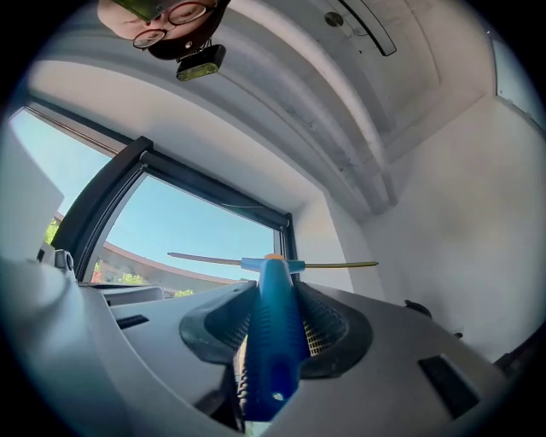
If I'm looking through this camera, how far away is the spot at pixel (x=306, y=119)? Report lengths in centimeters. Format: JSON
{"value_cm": 57.0}
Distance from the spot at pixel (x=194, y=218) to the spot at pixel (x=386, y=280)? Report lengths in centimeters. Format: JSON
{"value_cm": 169.3}
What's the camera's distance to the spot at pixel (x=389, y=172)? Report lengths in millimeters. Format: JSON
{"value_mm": 817}
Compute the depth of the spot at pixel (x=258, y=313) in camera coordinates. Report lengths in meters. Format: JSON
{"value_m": 0.083}
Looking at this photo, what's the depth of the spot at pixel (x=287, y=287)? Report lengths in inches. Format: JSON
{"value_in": 4.0}
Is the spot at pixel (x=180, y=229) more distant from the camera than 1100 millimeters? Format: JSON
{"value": false}
